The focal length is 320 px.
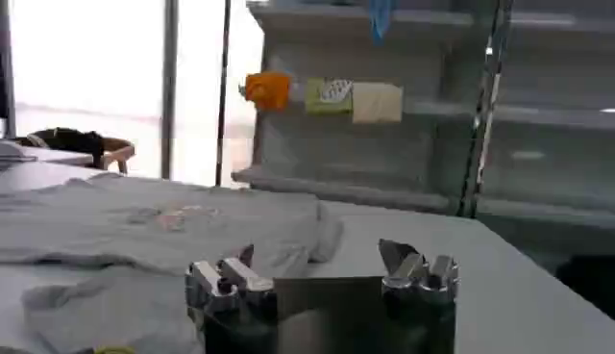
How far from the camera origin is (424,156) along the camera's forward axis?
159.9cm

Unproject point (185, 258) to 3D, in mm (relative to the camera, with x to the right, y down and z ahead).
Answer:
(-165, 99, 418)

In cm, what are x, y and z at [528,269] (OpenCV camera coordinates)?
(31.1, 12.4, 45.1)

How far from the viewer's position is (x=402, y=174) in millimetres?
1606

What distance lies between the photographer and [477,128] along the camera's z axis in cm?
110.9

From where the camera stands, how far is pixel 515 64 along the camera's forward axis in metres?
1.448

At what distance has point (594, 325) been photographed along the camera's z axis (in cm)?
32.2

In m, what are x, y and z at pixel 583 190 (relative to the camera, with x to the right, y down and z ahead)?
(1.265, 0.036, 1.461)

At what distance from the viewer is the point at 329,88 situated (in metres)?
1.264

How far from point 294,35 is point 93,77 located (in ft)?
4.886

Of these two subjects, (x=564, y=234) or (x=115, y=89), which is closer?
(x=564, y=234)

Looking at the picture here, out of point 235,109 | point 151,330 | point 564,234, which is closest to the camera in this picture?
point 151,330

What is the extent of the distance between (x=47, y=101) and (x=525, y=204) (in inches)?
114.74

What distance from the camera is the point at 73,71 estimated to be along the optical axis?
2121mm

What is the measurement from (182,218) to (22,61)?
252.8cm

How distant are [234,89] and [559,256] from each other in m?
1.866

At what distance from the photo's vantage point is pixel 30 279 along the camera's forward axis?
13.84 inches

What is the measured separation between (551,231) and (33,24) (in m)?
3.264

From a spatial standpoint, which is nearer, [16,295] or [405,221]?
[16,295]

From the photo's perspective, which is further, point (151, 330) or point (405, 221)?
point (405, 221)

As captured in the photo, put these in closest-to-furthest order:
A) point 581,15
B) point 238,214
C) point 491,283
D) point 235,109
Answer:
1. point 491,283
2. point 238,214
3. point 581,15
4. point 235,109

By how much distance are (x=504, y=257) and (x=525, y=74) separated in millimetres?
1322

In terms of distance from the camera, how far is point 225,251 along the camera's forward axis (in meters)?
0.448
